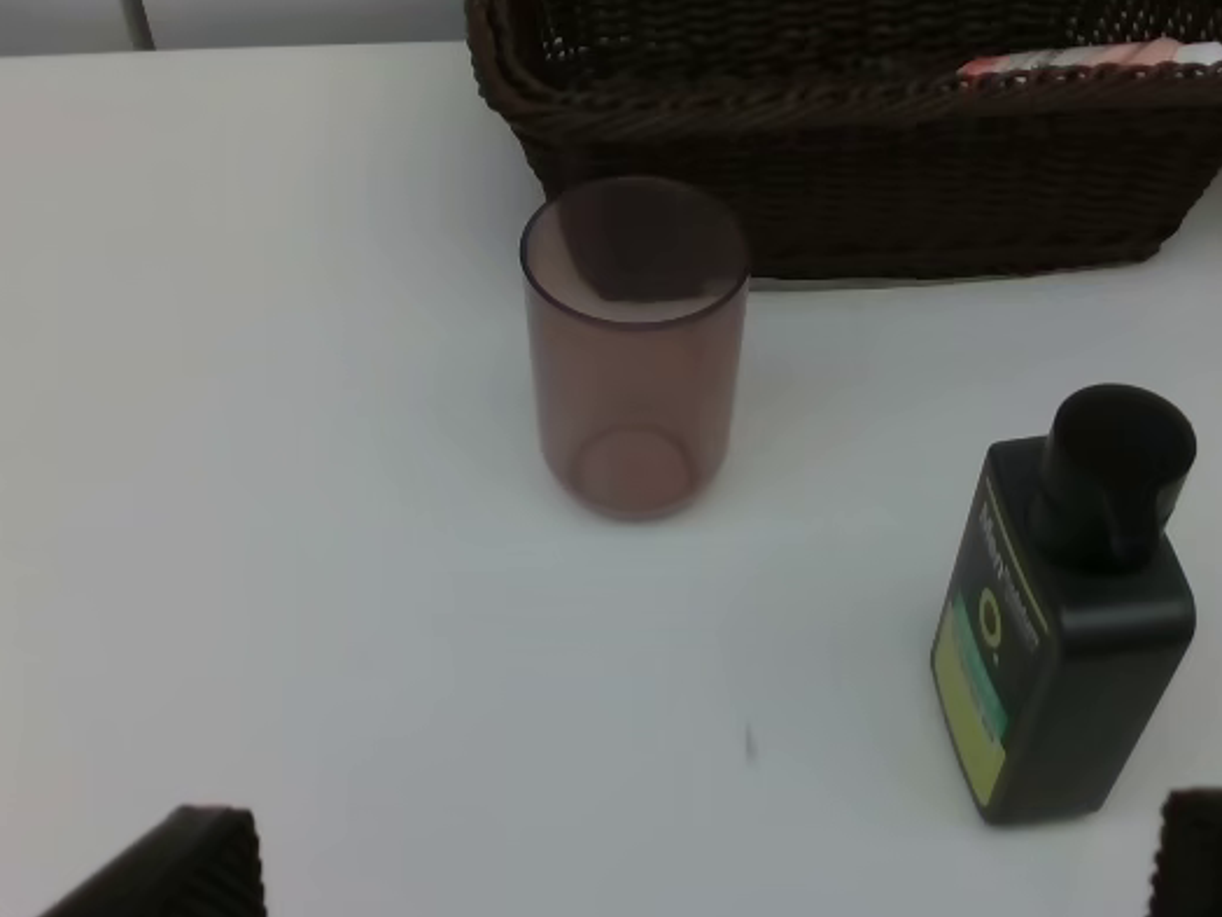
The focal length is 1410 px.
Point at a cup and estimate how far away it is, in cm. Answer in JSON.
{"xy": [637, 262], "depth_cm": 43.8}
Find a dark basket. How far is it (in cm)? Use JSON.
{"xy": [766, 68], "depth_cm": 62.5}
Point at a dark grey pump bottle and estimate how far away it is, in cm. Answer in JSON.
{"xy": [1066, 624], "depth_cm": 33.1}
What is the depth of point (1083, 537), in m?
0.329
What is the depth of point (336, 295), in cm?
53.6
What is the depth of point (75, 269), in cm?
53.9
